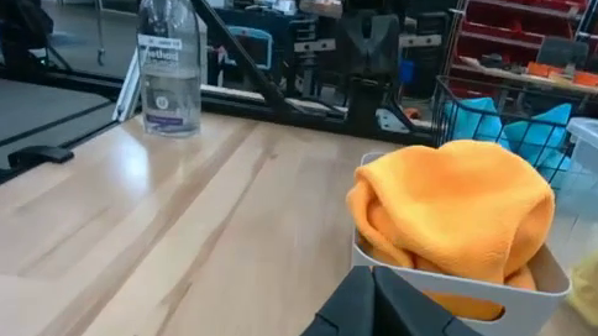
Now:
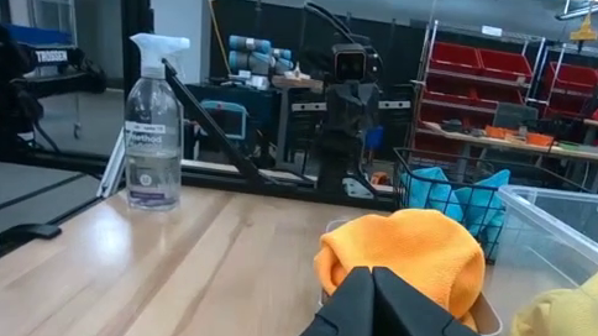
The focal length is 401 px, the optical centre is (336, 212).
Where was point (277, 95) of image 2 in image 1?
[305, 21]
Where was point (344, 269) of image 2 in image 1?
[381, 210]
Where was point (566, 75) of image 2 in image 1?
out of view
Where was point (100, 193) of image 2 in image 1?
[116, 116]
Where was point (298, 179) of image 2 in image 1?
[327, 110]
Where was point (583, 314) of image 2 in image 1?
out of view
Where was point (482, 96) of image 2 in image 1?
[527, 29]
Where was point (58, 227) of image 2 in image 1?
[70, 151]
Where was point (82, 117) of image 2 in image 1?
[105, 43]
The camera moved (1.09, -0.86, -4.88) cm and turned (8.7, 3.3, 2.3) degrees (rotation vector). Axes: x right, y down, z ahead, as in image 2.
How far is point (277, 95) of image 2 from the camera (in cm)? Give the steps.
In image 1: (305, 21)
Lens distortion: small
Without the rotation = (305, 21) rotated by (-8.7, -3.3, -2.3) degrees = (278, 92)
Disparity in y = 92 - 95 = -3 px, too small to triangulate
Depth ≈ 273.1 cm
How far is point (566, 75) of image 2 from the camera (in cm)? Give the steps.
In image 1: out of view, so can't triangulate
Depth ≈ 397.4 cm
